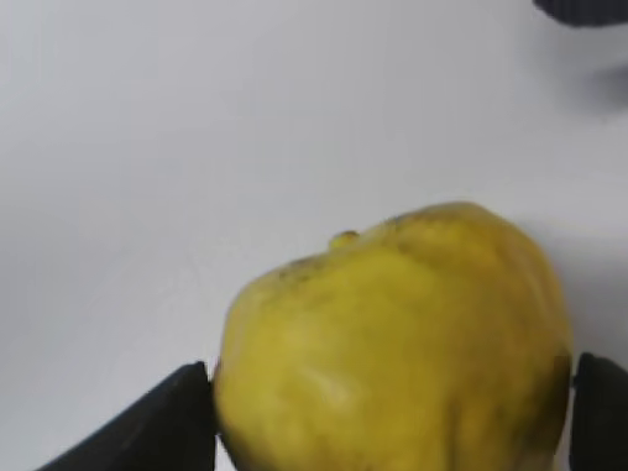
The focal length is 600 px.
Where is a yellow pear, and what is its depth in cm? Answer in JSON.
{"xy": [393, 367], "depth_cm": 9.0}
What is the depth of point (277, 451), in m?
0.092
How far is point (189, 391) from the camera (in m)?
0.105
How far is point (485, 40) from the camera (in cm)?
19.2
